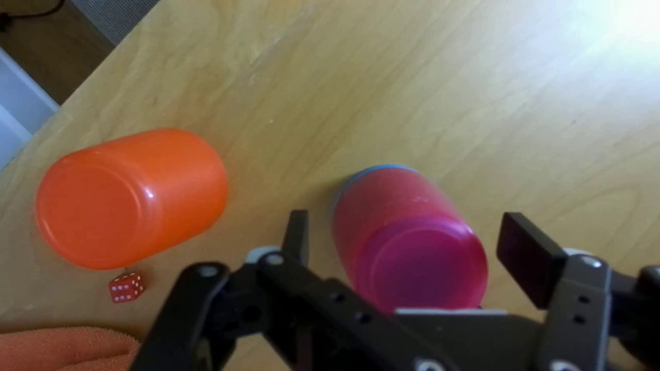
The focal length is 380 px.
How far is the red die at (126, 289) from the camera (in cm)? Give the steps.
Real size ~ 1.9 cm
Opposite edges: (122, 273), (129, 301)
Size in the image = sqrt((129 - 122)**2 + (301 - 273)**2) = 29 px
Distance = focal length * real size / size in the image = 380 * 1.9 / 29 = 24.9 cm
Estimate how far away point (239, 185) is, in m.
0.254
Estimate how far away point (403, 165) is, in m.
0.253
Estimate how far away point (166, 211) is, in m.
0.183
